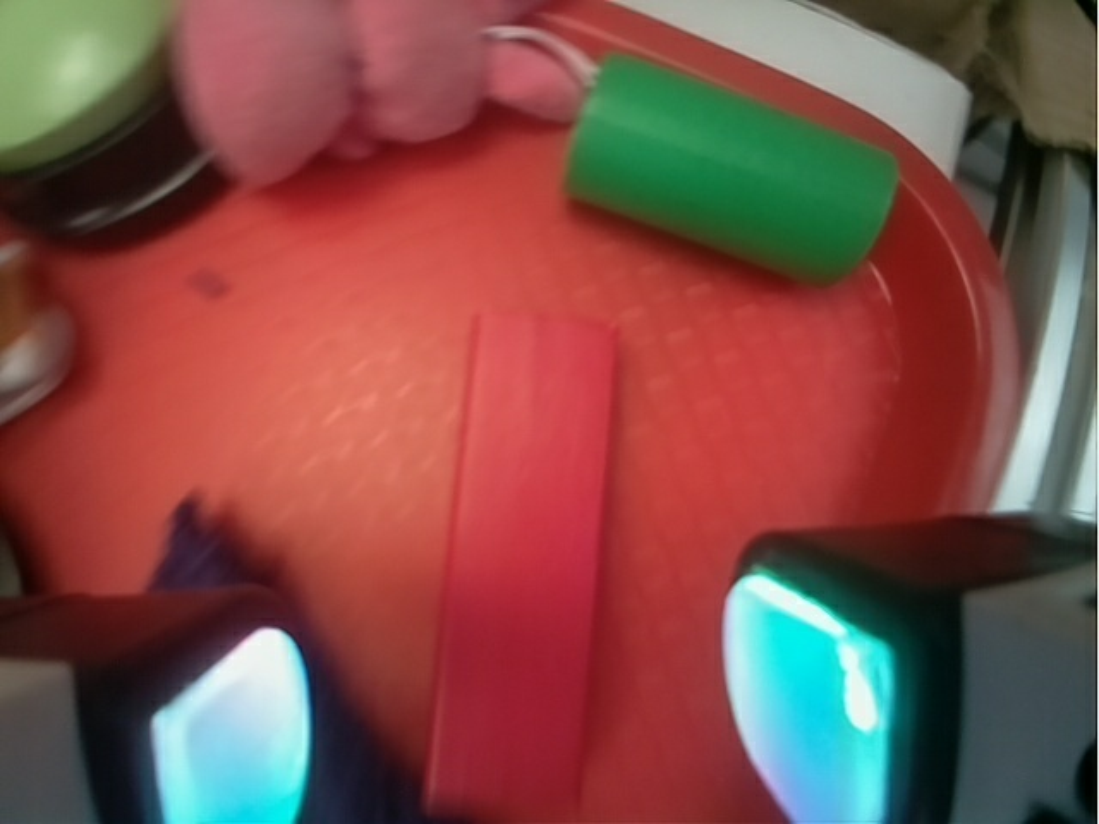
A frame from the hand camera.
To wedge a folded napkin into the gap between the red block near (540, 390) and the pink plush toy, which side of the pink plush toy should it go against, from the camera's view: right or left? Right.
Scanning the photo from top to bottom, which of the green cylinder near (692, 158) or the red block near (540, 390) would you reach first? The green cylinder.
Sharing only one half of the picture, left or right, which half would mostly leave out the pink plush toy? Right.
